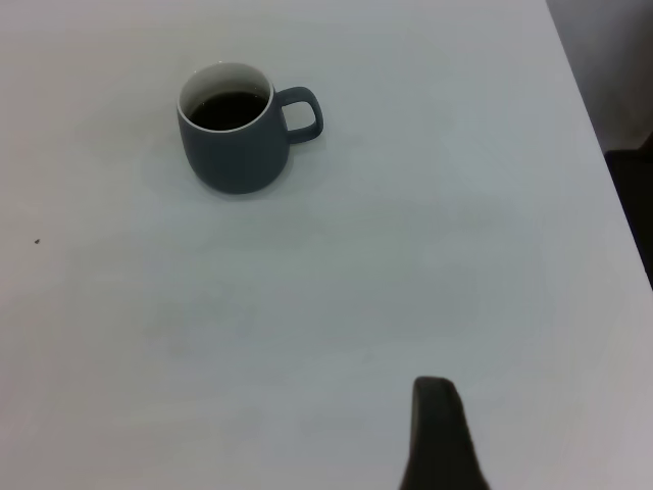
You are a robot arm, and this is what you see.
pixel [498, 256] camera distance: 52.1 cm
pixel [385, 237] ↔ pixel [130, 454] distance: 26.1 cm
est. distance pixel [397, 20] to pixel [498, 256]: 28.5 cm
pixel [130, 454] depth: 44.6 cm
